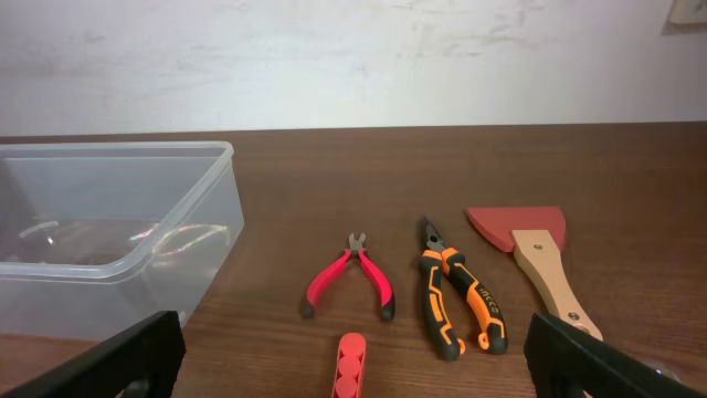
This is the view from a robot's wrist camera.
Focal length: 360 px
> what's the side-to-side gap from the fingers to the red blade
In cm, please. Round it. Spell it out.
right: fifteen centimetres
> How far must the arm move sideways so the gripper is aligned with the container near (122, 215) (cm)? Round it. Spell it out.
left: twenty-eight centimetres
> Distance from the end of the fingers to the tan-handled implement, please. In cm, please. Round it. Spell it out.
thirty centimetres
